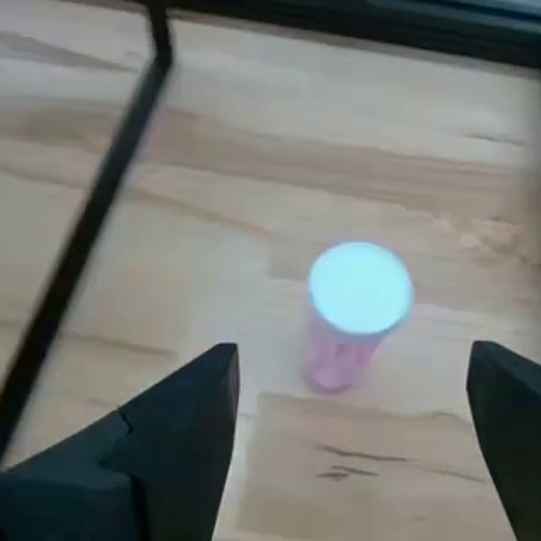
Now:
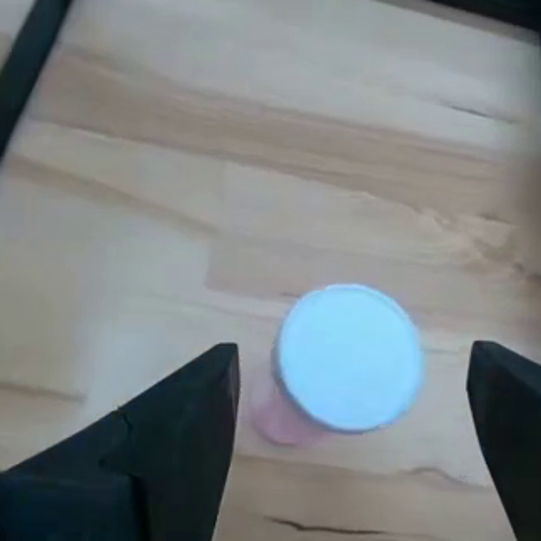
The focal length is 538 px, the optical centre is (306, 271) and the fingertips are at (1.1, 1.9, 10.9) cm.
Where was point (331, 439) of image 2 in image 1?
[368, 387]
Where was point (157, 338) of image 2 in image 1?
[231, 312]
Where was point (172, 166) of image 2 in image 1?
[243, 190]
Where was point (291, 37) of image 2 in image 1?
[335, 90]
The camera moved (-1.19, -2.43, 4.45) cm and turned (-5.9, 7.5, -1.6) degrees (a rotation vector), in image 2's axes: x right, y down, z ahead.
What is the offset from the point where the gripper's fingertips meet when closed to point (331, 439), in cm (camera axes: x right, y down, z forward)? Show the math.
In image 1: (368, 387)
Lens distortion: small
With the camera's turn undone = (368, 387) rotated by (5.9, -7.5, 1.6) degrees = (294, 330)
Parallax in y = 330 - 439 = -109 px
Pixels from centre = 330 - 271 = 59 px
Depth = (focal length · move down - pixels from centre · move ahead) / parallax = (538 · (-2.43) - 59 · 4.45) / (-109) = (-1307.34 - 262.55) / (-109) = -1569.89 / (-109) = 14.4 cm
Right of the camera = (x - centre x) · depth / focal length = (331 - 306) · 14.4 / 538 = 0.7 cm
Down from the camera = (y - centre y) · depth / focal length = (439 - 271) · 14.4 / 538 = 4.5 cm
Offset = (right, down, depth) - fingertips = (0.7, 4.5, 14.4) - (1.1, 1.9, 10.9) = (-0.4, 2.6, 3.5) cm
Would closing now pinch that exact spot? no
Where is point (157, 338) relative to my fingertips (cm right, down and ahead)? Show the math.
In image 1: (231, 312)
Lens distortion: small
With the camera's turn undone = (231, 312) rotated by (5.9, -7.5, 1.6) degrees = (157, 254)
Parallax in y = 254 - 338 = -84 px
Pixels from centre = 254 - 271 = -17 px
Depth = (focal length · move down - pixels from centre · move ahead) / parallax = (538 · (-2.43) - (-17) · 4.45) / (-84) = (-1307.34 - (-75.65)) / (-84) = -1231.69 / (-84) = 14.7 cm
Right of the camera = (x - centre x) · depth / focal length = (157 - 306) · 14.7 / 538 = -4.1 cm
Down from the camera = (y - centre y) · depth / focal length = (338 - 271) · 14.7 / 538 = 1.8 cm
Offset = (right, down, depth) - fingertips = (-4.1, 1.8, 14.7) - (1.1, 1.9, 10.9) = (-5.2, -0.1, 3.8) cm
Would closing now pinch that exact spot? no
